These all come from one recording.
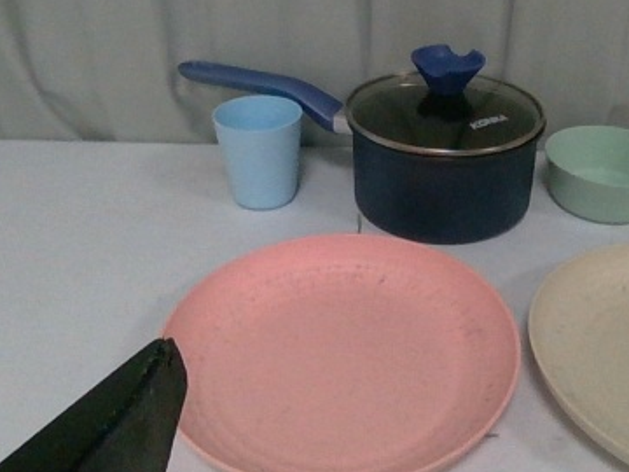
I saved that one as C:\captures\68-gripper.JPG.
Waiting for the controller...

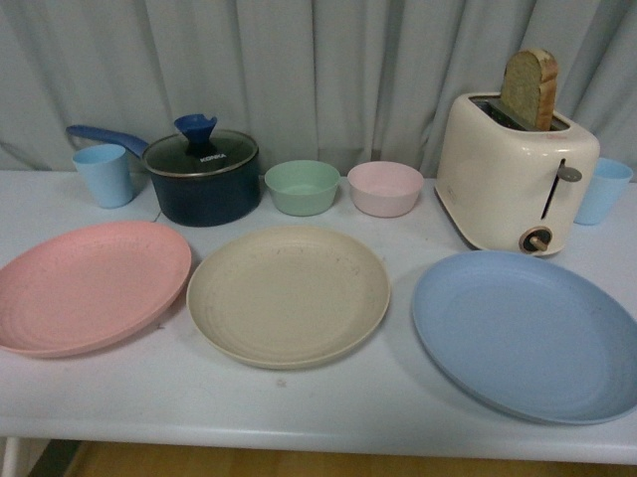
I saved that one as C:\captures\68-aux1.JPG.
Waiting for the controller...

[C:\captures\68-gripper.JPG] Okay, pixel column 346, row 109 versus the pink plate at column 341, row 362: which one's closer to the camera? pink plate at column 341, row 362
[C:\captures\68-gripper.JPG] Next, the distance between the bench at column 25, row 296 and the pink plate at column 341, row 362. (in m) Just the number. 0.254
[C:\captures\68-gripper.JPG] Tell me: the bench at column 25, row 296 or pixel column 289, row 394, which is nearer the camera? pixel column 289, row 394
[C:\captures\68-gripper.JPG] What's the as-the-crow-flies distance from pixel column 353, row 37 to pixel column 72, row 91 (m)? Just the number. 0.287
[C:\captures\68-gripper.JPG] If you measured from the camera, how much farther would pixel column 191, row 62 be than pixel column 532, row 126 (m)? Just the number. 0.118
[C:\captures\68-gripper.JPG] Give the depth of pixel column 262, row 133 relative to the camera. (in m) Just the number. 0.582
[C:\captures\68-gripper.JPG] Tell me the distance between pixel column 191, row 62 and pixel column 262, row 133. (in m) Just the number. 0.137
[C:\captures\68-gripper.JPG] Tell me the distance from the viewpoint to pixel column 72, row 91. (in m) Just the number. 0.713
